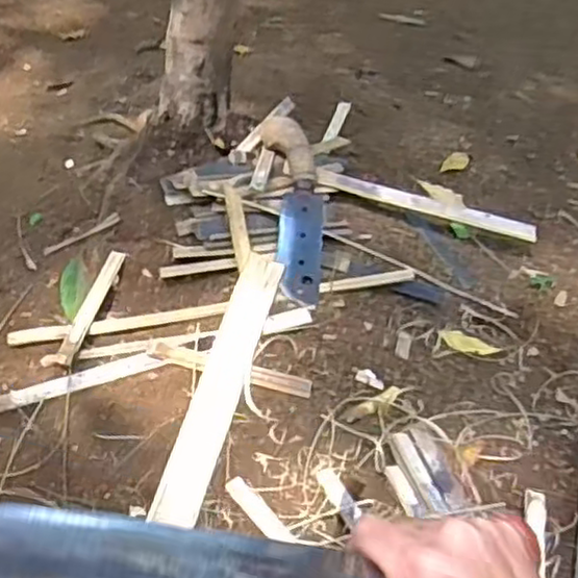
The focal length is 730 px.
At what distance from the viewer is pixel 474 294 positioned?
1358 millimetres

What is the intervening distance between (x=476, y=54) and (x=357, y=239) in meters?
0.991

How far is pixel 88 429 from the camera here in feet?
3.230

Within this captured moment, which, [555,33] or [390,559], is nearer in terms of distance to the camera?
[390,559]

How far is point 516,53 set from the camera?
2.128 meters

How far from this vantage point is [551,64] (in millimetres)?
2307

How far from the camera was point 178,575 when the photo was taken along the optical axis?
0.333 m

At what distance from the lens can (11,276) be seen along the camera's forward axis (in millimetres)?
1180

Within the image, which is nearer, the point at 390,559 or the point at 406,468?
the point at 390,559

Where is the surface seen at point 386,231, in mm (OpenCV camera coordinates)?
(173, -101, 1372)

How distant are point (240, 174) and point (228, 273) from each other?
18.5 centimetres

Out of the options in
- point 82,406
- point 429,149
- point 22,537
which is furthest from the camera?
point 429,149

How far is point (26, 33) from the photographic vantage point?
6.425ft

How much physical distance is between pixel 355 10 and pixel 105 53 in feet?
2.773

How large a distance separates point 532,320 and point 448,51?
1.006 metres

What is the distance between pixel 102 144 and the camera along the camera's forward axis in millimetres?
1412

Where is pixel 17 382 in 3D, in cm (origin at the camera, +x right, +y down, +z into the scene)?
(-40.1, 13.7, 102.2)

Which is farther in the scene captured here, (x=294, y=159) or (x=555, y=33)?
(x=555, y=33)

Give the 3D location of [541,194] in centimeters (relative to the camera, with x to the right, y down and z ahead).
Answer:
(53.0, -19.6, 166.1)

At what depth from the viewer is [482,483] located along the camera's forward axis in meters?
1.052

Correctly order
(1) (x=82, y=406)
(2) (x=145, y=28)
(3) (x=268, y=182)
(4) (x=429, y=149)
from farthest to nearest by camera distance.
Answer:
(2) (x=145, y=28) → (4) (x=429, y=149) → (3) (x=268, y=182) → (1) (x=82, y=406)

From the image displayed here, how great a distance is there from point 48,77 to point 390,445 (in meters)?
1.253

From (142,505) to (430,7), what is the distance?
1.862m
